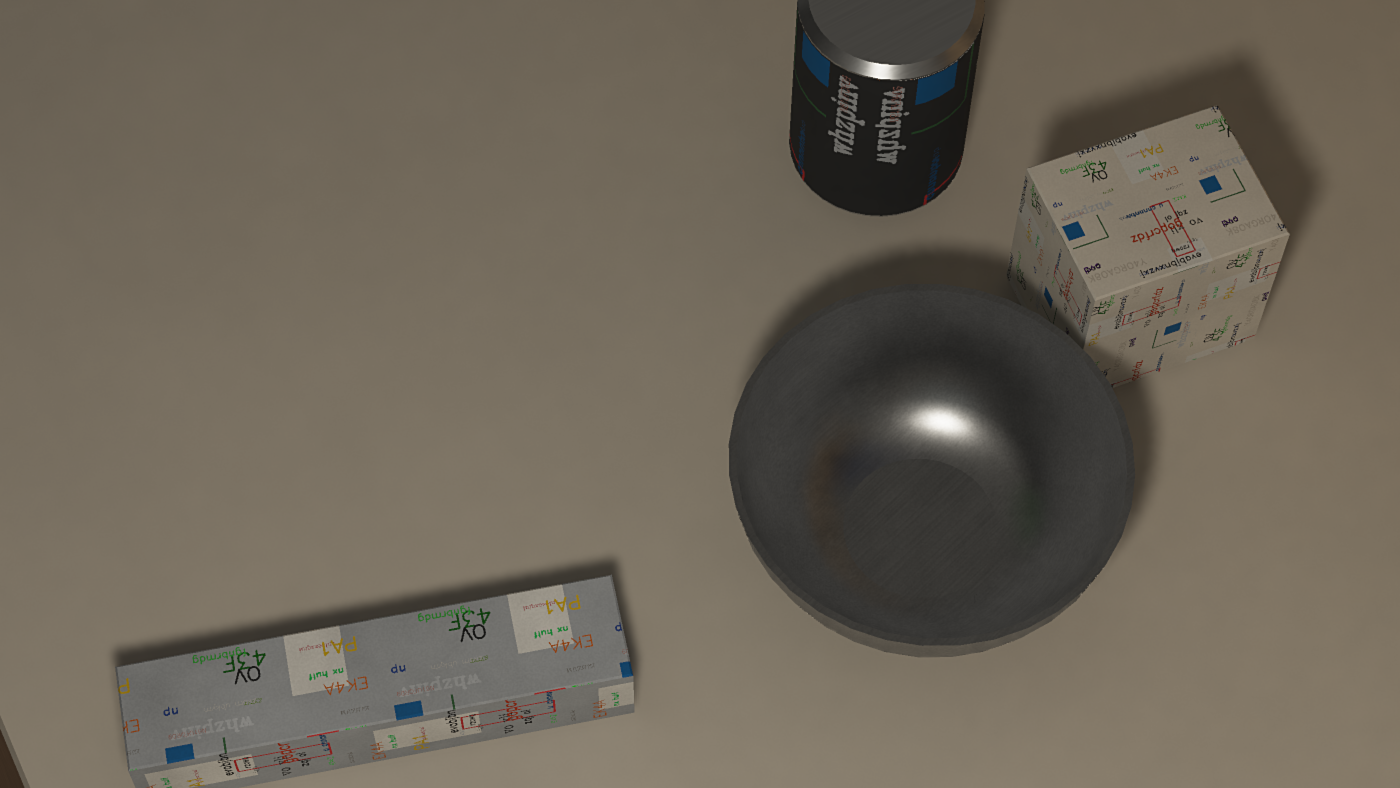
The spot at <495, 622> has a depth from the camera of 114.7 cm.
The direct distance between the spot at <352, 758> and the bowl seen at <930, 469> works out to 25.7 cm.
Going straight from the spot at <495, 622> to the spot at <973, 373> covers 21.8 cm.
